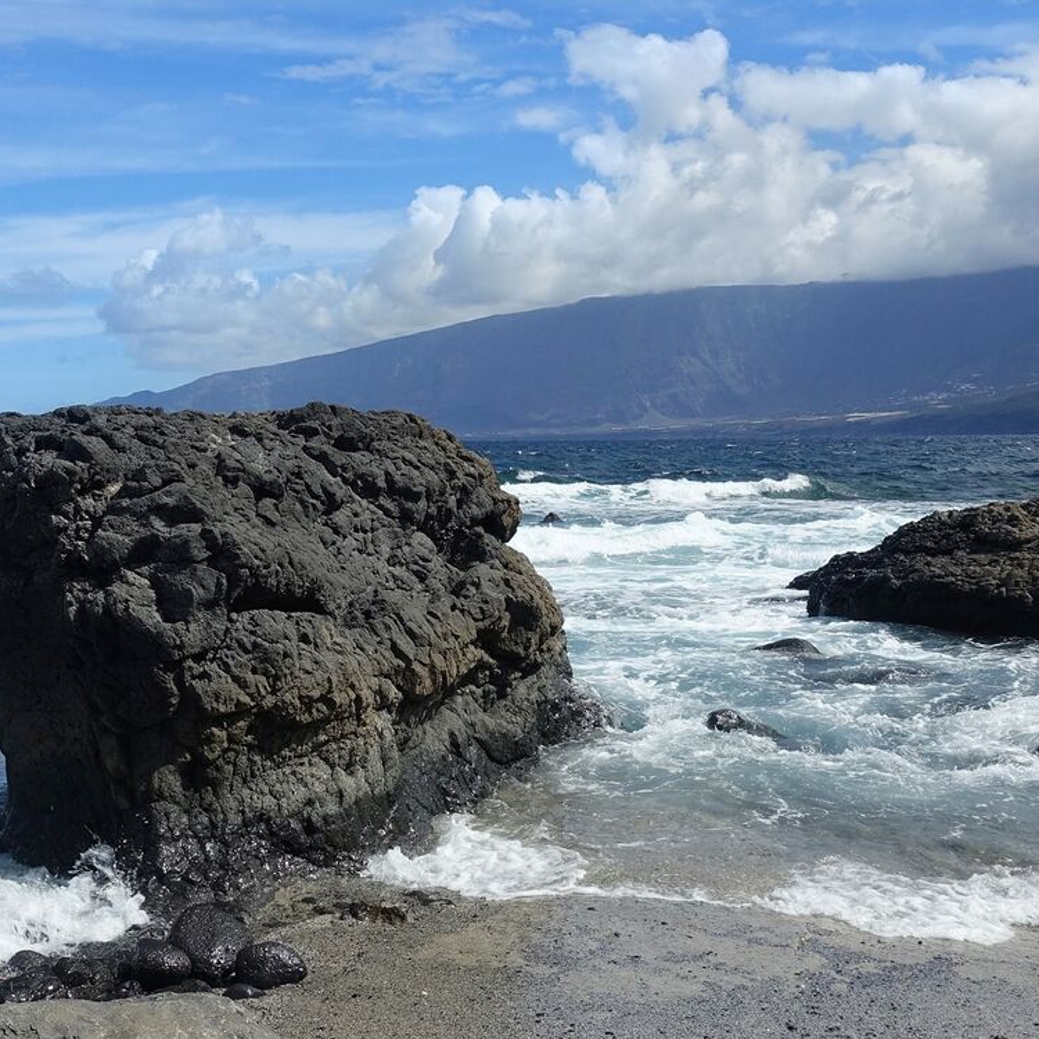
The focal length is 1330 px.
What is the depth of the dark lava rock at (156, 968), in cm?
669.5
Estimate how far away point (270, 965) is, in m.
6.71
